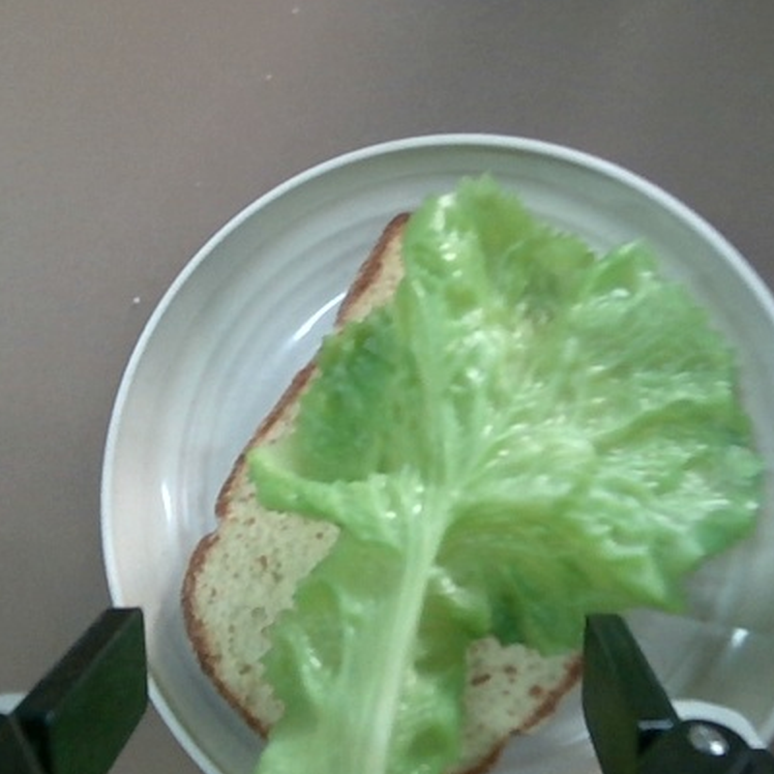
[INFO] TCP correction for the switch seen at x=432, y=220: not visible
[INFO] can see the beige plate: Y
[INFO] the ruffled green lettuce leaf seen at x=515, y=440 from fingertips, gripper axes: 3.4 cm right; 3.8 cm up; 2.1 cm forward
